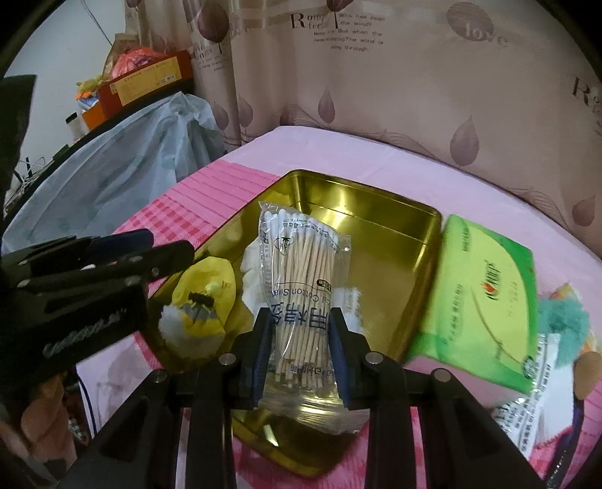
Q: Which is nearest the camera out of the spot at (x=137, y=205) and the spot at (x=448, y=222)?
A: the spot at (x=448, y=222)
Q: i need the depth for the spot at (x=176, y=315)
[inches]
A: 5.6 inches
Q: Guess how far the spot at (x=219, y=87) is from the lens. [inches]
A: 17.5 inches
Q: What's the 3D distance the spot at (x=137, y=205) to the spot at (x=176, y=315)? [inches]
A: 28.5 inches
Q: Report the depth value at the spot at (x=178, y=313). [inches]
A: 5.7 inches
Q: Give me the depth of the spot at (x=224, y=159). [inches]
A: 16.6 inches
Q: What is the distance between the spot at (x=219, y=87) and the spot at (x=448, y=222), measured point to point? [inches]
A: 23.0 inches
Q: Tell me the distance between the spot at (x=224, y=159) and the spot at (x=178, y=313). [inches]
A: 14.6 inches
